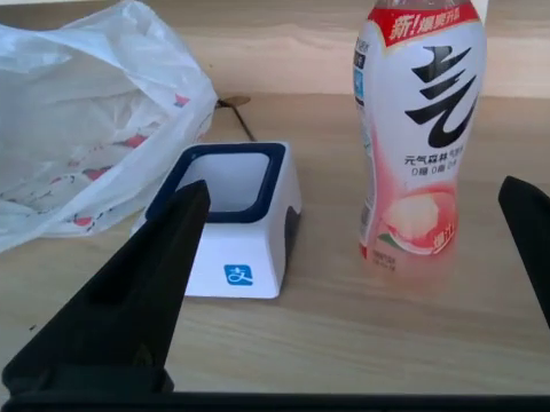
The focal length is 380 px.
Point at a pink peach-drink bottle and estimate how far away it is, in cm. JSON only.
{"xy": [416, 136], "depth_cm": 18.3}
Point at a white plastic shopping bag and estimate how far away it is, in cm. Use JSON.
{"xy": [68, 126], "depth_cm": 50.1}
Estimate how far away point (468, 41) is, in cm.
16.1
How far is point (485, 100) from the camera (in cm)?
49.4
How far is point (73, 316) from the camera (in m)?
0.07
